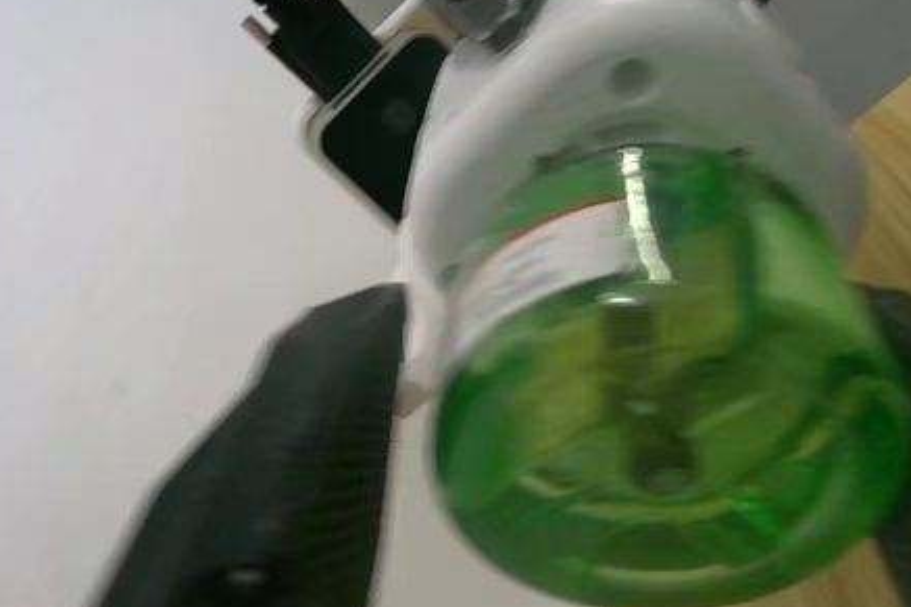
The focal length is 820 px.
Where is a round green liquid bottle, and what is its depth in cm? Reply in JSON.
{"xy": [730, 447], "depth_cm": 8.2}
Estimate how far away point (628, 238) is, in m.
0.08
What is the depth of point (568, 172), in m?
0.10
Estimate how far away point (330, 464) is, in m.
0.07
